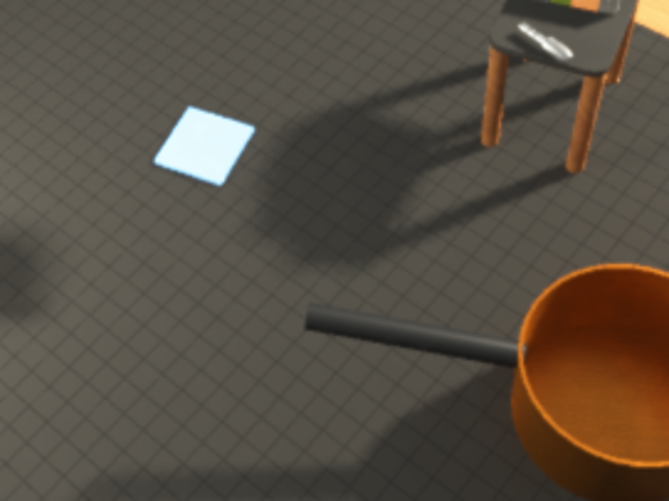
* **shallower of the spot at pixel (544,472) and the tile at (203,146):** spot at pixel (544,472)
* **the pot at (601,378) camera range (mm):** 902
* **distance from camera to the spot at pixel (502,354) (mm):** 819
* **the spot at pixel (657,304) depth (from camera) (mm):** 883
